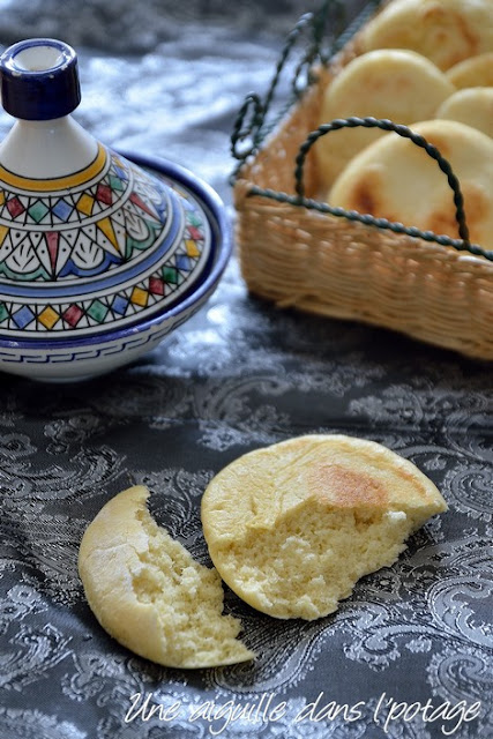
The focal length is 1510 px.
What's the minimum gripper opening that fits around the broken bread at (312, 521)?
Around 0.095 m.

